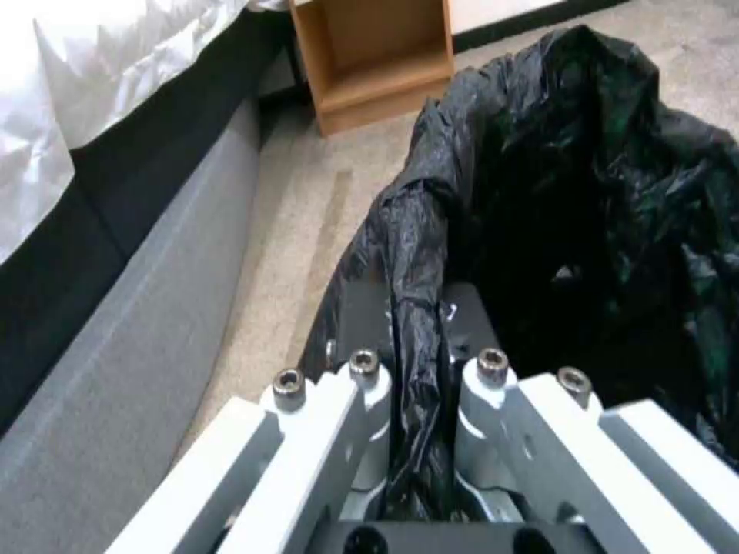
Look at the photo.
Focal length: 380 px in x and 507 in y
ok so the surface at (50, 268) and the surface at (354, 42), which one is further away from the camera in this shot
Answer:
The surface at (354, 42)
Which is farther away in this picture, the surface at (34, 142) or the surface at (234, 305)?
Answer:
The surface at (234, 305)
What's the straight distance from the surface at (50, 268) over to the surface at (354, 42)? A rough figure will do.
Answer:
1.06 meters
What distance is the surface at (403, 118) from the camera at? A rough figure will do.
Answer:
1.05 meters
How far is the surface at (55, 129) to the surface at (34, 142)? A rough figure will do.
Answer:
0.03 meters
Tell me the distance from the viewpoint to the surface at (55, 129). A rough figure will do.
Answer:
0.36 meters
